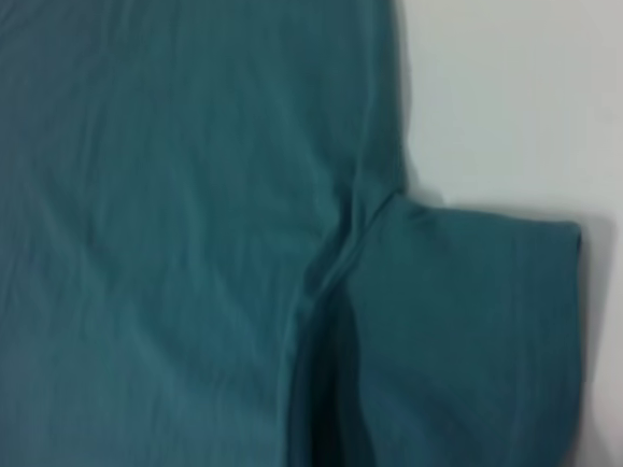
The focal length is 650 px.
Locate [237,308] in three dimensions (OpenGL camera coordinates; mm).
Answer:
(-36, -37, -319)

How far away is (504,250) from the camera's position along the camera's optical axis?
234 mm

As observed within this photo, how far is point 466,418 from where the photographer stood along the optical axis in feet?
0.751

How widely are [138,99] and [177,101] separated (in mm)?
47

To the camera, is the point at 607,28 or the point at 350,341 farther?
the point at 350,341

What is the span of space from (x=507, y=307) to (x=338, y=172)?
0.103 metres

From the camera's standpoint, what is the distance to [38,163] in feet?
1.689

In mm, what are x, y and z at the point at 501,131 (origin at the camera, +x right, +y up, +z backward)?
(73, 39, -251)

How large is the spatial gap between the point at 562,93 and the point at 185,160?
8.61 inches

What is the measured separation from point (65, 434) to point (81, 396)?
0.025m

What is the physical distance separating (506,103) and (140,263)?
23.1 cm

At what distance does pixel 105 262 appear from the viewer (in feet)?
1.350

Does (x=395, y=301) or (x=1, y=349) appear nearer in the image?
(x=395, y=301)

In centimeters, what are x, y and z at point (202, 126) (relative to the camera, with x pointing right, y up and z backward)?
(-6.3, 6.2, -38.0)

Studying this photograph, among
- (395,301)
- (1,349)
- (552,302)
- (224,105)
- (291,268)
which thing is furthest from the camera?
(1,349)

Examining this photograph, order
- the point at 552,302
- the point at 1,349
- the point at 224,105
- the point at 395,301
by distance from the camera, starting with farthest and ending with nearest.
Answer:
the point at 1,349 → the point at 224,105 → the point at 395,301 → the point at 552,302

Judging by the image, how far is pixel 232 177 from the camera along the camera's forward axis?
349 mm

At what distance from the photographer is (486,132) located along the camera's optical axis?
0.256m

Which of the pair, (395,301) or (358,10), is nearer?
(395,301)

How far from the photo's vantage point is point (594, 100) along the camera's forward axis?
23.0cm

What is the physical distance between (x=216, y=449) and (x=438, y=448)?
115 millimetres

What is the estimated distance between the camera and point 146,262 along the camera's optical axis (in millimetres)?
382

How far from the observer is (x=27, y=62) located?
0.586m
